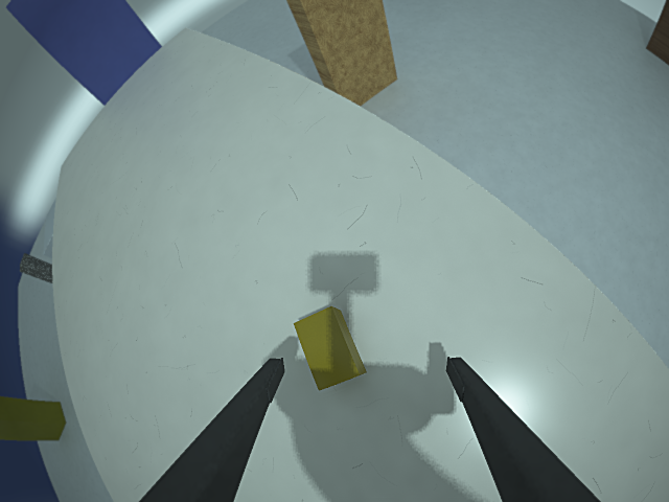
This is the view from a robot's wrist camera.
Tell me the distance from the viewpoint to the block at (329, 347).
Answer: 0.185 m
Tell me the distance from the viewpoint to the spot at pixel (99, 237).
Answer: 0.372 m
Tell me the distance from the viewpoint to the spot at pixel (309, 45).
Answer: 1.111 m
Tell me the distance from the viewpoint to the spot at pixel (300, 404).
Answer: 0.199 m
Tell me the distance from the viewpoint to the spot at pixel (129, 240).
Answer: 0.334 m
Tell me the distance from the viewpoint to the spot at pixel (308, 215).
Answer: 0.249 m
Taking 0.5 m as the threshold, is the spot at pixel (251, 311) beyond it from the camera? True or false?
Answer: false
